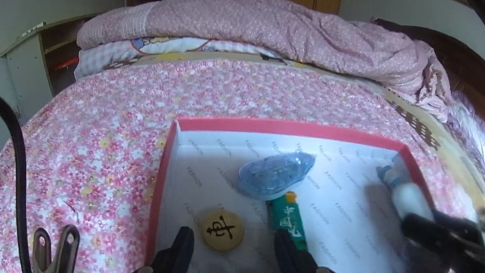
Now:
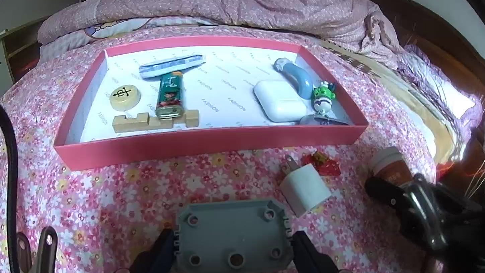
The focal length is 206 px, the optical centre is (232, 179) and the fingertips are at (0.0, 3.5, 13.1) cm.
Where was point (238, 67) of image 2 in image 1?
[347, 175]
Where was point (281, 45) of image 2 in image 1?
[386, 142]
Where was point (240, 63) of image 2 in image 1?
[348, 167]
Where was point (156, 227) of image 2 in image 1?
out of view
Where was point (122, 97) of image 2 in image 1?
[222, 239]
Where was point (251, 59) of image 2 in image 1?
[356, 157]
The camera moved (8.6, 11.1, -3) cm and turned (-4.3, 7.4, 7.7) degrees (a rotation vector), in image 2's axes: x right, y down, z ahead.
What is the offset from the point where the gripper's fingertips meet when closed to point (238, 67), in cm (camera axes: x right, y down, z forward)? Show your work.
In image 1: (347, 175)
Lens distortion: too large to triangulate
Depth by eye ≈ 23.5 cm
Right of the camera ≈ 0.8 cm
Down from the camera ≈ -14.4 cm
Offset = (right, down, depth) − fingertips = (0.8, -14.4, 23.5) − (0.0, 3.5, 13.1) = (0.8, -17.9, 10.4) cm
Between the fingers? no
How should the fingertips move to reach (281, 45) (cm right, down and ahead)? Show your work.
In image 1: (386, 142)
Lens distortion: too large to triangulate
Depth by eye ≈ 24.5 cm
Right of the camera ≈ 7.2 cm
Down from the camera ≈ -19.5 cm
Offset = (right, down, depth) − fingertips = (7.2, -19.5, 24.5) − (0.0, 3.5, 13.1) = (7.2, -23.0, 11.4) cm
Between the fingers? no
